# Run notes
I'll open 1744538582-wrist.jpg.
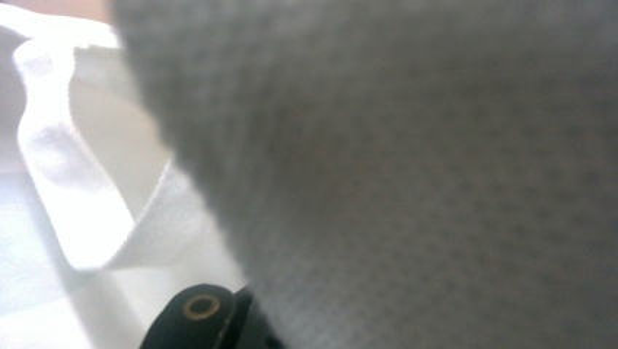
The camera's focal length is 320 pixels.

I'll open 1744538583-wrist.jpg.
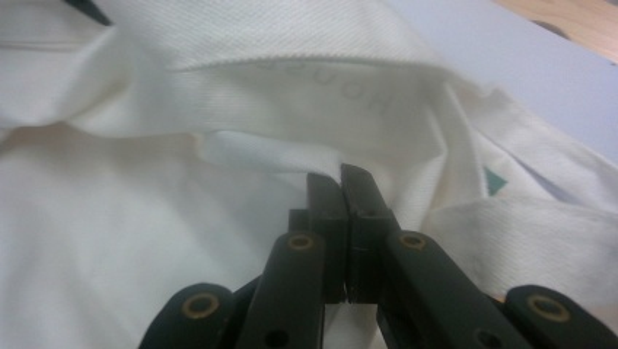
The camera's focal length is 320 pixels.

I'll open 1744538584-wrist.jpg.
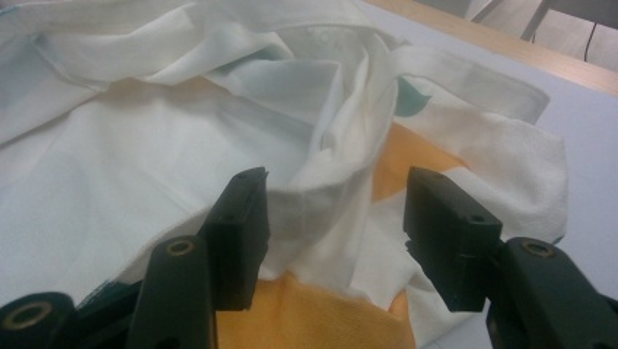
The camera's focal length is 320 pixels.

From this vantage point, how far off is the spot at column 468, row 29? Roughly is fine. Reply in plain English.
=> The camera is separated from the spot at column 468, row 29 by 16 in.
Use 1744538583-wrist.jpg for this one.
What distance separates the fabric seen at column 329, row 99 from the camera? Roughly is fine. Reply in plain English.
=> The fabric seen at column 329, row 99 sits 5 in from the camera.
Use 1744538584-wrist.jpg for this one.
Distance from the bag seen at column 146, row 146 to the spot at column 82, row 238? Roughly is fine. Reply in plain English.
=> The spot at column 82, row 238 and the bag seen at column 146, row 146 sit about 3 in from each other.
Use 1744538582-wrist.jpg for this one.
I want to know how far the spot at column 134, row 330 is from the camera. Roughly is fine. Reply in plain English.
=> The estimated depth of the spot at column 134, row 330 from the camera is 9 in.
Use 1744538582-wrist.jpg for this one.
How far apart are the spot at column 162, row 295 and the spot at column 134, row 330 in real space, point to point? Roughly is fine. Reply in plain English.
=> Straight-line distance, the spot at column 162, row 295 to the spot at column 134, row 330: 1 in.
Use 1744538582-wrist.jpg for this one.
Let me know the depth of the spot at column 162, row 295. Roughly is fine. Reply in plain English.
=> As far as I can tell, the spot at column 162, row 295 is 9 in from the camera.
